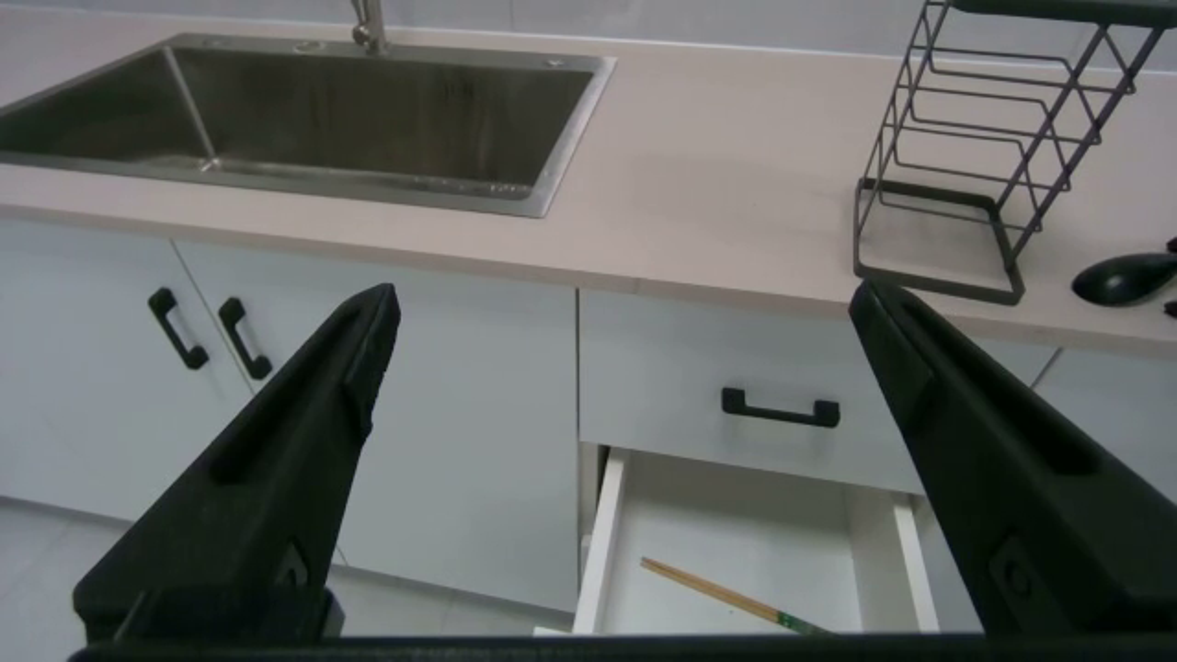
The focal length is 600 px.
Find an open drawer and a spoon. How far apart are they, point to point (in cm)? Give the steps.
Open drawer: pixel (745, 554), depth ≈ 72.5 cm
Spoon: pixel (1126, 276), depth ≈ 43.6 cm
Difference across the image ≈ 36.5 cm
Depth difference = 72.5 - 43.6 = 28.9 cm
Total distance = sqrt(difference across the image^2 + depth difference^2) = sqrt(36.5^2 + 28.9^2) = 46.6 cm
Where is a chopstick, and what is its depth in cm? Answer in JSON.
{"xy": [729, 594], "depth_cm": 69.2}
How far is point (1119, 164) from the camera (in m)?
0.62
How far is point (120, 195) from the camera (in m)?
0.55
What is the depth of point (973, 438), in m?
0.09
